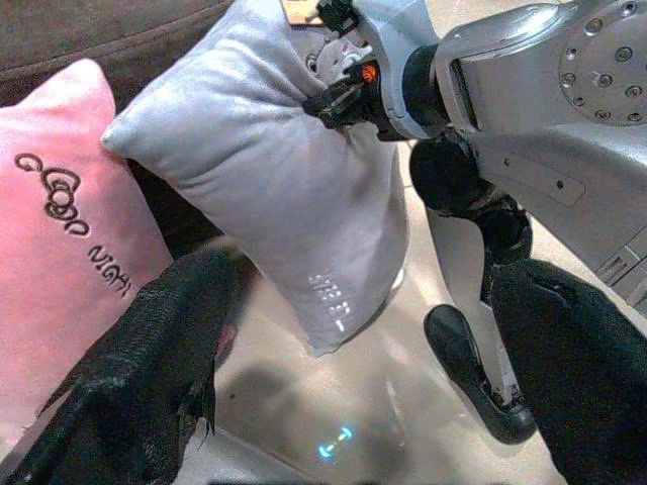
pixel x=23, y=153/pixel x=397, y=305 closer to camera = pixel x=23, y=153
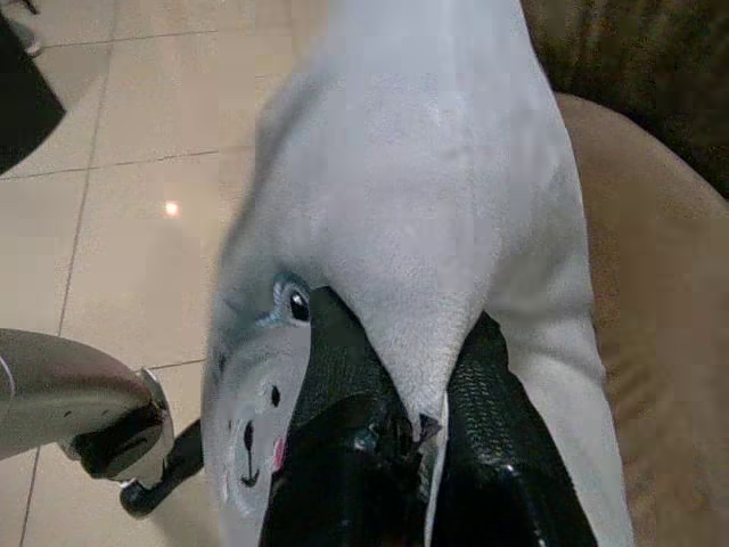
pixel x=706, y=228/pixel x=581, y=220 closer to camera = pixel x=581, y=220
